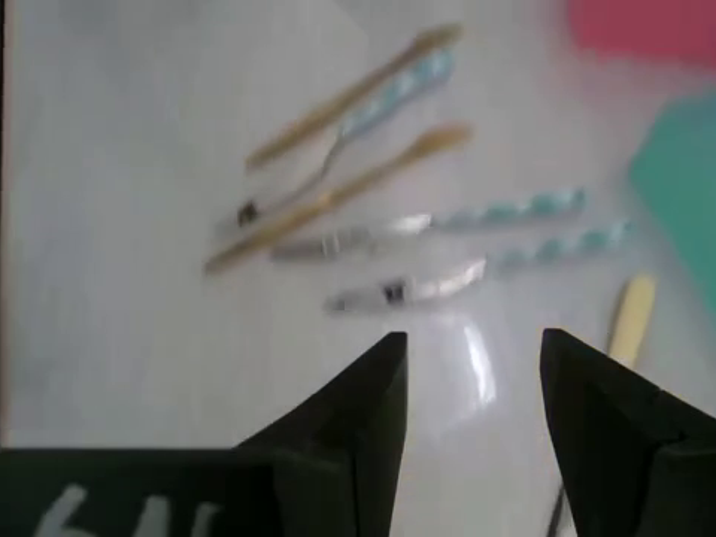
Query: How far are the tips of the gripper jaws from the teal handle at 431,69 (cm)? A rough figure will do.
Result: My estimate: 34 cm.
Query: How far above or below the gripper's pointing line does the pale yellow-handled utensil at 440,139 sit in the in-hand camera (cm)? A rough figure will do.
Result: Should be 2 cm up.
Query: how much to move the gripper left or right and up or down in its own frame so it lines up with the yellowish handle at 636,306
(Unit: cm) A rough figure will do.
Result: Shift 14 cm to the right and 9 cm down.
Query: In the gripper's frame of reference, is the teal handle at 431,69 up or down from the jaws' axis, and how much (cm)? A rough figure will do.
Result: In the gripper's own frame, the vertical correction needed to align with the teal handle at 431,69 is 7 cm up.
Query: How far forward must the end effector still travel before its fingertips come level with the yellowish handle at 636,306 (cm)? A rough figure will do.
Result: Roughly 23 cm.
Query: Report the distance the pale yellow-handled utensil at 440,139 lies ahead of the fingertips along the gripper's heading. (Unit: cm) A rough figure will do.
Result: Roughly 30 cm ahead of the tips.
